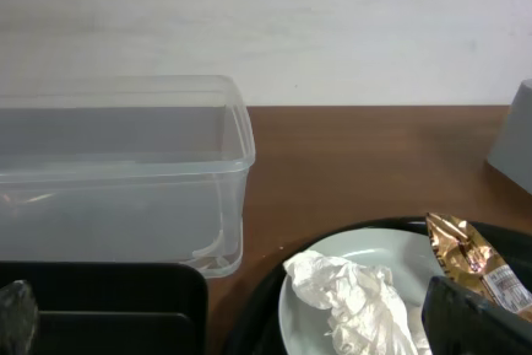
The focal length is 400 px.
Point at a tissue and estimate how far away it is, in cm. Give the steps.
Pixel: (343, 286)
Opposite edges: (332, 339), (397, 294)
Size in pixels = √((397 - 332)² + (339 - 294)²) = 79 px
Real size ≈ 5.6 cm
Distance from the camera = focal length · real size / size in pixels = 400 · 5.6 / 79 = 28.4 cm
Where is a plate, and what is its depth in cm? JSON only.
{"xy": [392, 248], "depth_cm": 33.7}
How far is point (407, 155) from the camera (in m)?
0.508
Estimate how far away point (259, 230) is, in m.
0.377
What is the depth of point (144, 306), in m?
0.289
